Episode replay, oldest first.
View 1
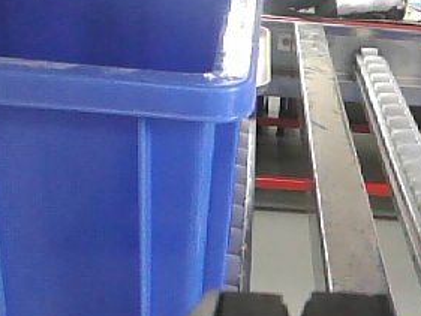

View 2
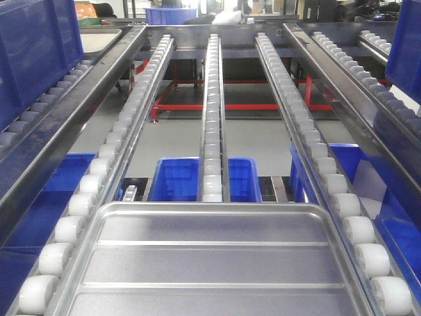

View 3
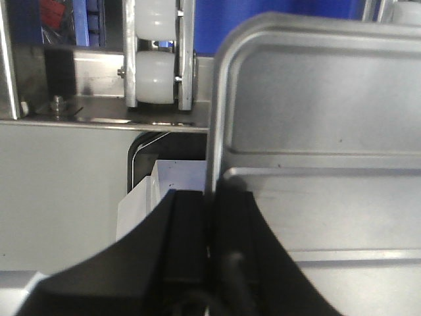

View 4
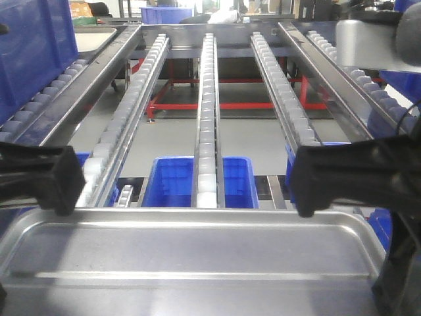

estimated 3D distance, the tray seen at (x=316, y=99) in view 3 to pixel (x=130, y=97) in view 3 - 0.119 m
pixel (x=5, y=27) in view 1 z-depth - 0.733 m
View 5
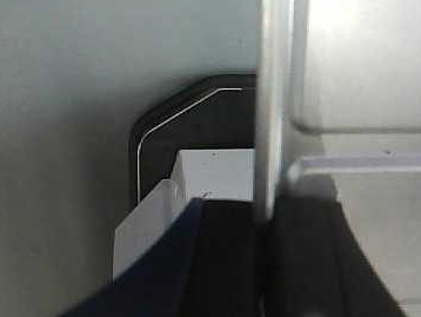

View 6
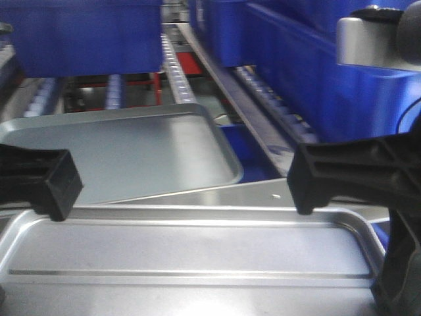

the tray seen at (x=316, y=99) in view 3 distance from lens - 0.123 m
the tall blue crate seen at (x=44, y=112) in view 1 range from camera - 0.308 m
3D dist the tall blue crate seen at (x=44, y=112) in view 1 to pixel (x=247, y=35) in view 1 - 0.108 m
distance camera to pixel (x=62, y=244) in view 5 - 1.091 m
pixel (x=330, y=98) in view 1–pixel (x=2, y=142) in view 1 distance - 0.540 m
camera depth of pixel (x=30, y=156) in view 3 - 0.944 m
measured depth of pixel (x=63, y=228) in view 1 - 0.336 m
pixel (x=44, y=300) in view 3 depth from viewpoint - 0.052 m
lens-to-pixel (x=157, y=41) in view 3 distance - 0.194 m
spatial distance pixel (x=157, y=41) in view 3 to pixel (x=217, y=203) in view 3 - 0.122 m
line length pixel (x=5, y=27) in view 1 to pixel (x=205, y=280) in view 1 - 0.458 m
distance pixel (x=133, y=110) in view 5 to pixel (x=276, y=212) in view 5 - 0.879 m
